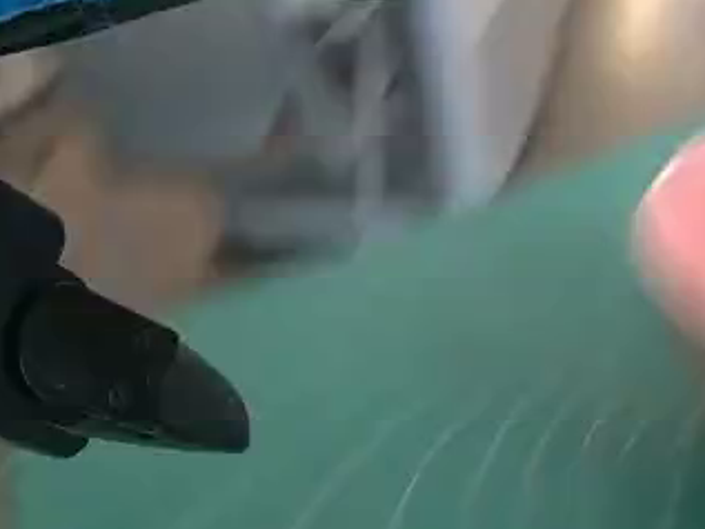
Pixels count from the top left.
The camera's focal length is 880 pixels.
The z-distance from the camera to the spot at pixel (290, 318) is 45.8cm.
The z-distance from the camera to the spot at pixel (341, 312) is 45.6cm.
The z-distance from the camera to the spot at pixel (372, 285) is 47.2cm.
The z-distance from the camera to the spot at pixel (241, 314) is 46.9cm.
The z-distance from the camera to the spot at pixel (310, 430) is 38.2cm.
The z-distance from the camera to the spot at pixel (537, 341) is 41.0cm.
